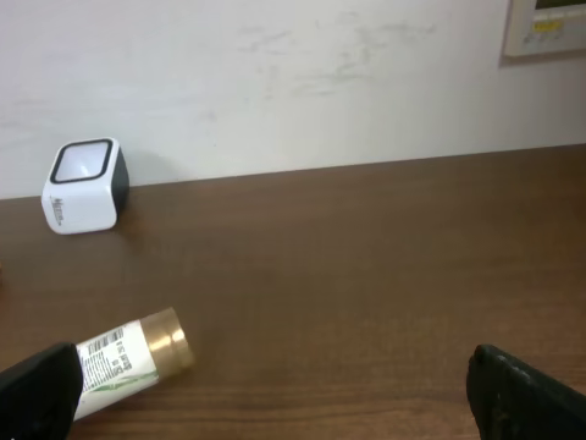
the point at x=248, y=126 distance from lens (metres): 0.60
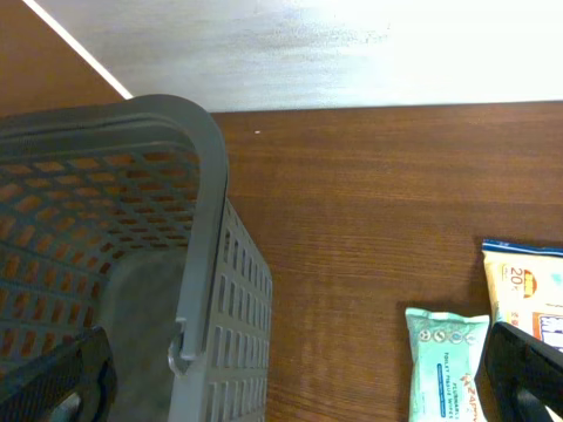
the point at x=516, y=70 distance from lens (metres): 0.46
